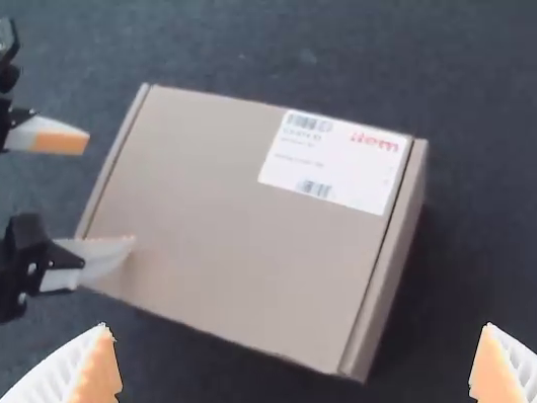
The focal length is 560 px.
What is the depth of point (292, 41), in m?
0.423
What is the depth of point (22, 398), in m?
0.103
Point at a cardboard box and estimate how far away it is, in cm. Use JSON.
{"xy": [272, 217], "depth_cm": 28.3}
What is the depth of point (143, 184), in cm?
31.0
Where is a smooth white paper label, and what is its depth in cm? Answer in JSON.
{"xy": [334, 161], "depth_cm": 28.3}
